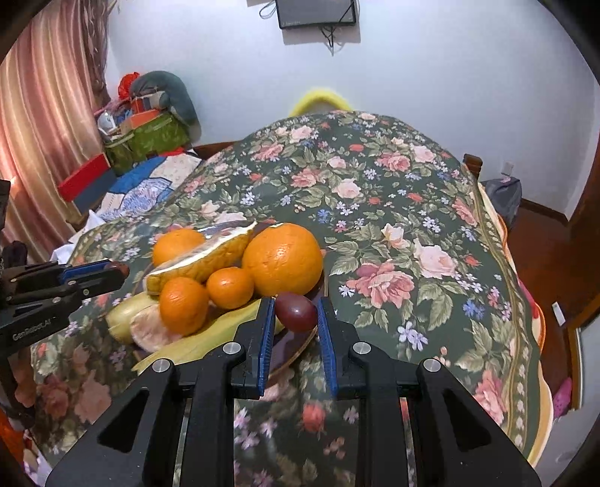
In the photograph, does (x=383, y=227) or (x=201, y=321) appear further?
(x=383, y=227)

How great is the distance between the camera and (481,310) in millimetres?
161

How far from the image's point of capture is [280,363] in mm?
143

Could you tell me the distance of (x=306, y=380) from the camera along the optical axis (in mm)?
144

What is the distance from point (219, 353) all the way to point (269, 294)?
9.4cm

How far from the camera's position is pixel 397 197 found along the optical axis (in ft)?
0.98

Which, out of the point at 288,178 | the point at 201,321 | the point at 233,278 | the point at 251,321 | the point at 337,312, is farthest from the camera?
the point at 288,178

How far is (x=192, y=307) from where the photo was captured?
12.8 cm

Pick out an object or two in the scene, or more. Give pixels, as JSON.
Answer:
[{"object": "pink curtain", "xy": [45, 124]}]

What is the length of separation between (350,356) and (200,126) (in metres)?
1.77

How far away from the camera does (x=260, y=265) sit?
0.17 metres

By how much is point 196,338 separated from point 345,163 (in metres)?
0.35

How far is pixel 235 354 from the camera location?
75 mm

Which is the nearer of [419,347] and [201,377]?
[201,377]

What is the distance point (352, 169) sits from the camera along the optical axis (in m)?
0.36

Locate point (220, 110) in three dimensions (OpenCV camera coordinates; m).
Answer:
(-0.484, -0.925, 1.297)

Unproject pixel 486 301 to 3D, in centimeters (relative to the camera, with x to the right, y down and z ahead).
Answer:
(18.9, 5.1, 16.4)

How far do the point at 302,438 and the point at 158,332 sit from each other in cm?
12.5
